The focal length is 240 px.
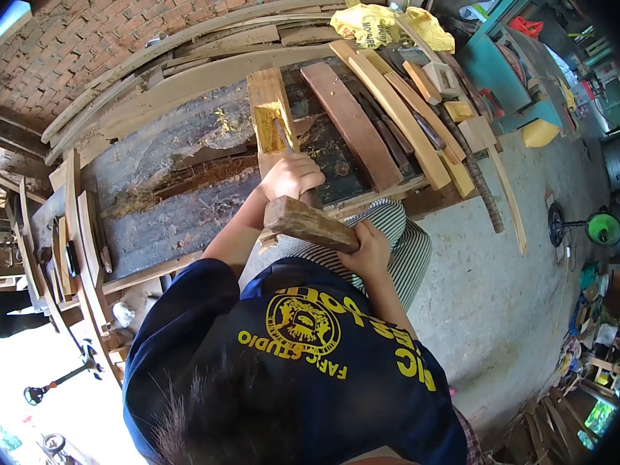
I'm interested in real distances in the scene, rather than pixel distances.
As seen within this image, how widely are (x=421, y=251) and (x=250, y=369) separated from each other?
0.65 metres

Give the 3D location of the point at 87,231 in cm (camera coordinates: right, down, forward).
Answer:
(-62.1, -0.3, 44.8)

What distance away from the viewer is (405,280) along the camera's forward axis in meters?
0.63

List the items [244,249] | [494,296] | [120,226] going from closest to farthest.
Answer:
1. [244,249]
2. [120,226]
3. [494,296]

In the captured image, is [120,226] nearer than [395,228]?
Yes

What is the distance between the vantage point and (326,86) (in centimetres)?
48.7

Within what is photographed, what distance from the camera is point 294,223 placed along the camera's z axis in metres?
0.32

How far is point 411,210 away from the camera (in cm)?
91.2

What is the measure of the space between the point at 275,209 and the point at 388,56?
0.60 meters

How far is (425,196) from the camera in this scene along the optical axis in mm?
791

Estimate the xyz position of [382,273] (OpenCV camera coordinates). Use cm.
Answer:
(13.3, 7.5, 41.9)

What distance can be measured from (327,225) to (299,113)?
0.33 meters

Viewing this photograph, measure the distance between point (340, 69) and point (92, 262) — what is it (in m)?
0.86

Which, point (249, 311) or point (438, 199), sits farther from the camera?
point (438, 199)

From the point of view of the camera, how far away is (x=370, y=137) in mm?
485

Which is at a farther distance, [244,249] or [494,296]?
[494,296]

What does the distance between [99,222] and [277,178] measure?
0.56 m

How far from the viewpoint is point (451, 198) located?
67.8 cm

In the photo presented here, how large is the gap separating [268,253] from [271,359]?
1019mm

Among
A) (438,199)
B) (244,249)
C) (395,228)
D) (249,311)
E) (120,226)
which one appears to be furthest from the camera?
(438,199)

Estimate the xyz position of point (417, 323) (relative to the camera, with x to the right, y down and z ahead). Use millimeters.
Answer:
(642, 536, 1236)

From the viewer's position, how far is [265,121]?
48.8 centimetres

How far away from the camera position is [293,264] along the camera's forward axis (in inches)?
19.66
